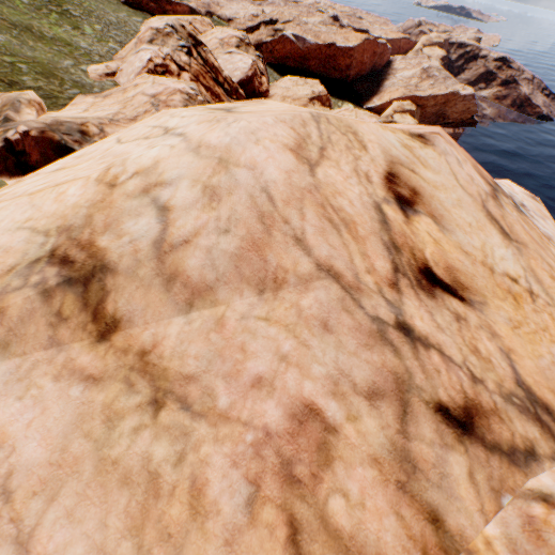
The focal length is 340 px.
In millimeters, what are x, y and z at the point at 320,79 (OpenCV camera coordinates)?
(8906, -41970, 72254)

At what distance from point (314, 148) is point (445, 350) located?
3251 mm

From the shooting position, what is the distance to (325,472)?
9.29 ft

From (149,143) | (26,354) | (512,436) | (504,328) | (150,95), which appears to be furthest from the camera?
(150,95)

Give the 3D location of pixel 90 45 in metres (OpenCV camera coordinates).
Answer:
(-22.07, -27.33, 38.52)

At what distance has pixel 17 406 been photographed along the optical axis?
286cm

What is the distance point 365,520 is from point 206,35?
65.8m

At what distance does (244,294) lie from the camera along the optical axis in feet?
11.9

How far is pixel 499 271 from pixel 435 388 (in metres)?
3.22

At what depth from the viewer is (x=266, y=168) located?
436 cm

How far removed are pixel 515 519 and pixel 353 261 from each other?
8.85ft

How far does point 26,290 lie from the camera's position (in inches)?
131

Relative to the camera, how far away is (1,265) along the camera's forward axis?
12.0ft

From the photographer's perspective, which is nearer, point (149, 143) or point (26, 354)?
point (26, 354)

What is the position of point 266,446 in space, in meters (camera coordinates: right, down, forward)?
(-0.09, 1.37, 2.81)

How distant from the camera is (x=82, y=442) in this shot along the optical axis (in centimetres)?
274

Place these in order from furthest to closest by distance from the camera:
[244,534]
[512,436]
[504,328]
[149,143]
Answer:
[149,143]
[504,328]
[512,436]
[244,534]

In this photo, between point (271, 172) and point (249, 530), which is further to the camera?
point (271, 172)

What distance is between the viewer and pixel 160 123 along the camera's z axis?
644 cm

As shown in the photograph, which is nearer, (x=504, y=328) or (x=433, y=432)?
(x=433, y=432)

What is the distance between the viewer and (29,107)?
23319 millimetres

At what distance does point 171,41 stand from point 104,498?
46659 mm

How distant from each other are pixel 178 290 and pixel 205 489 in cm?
181
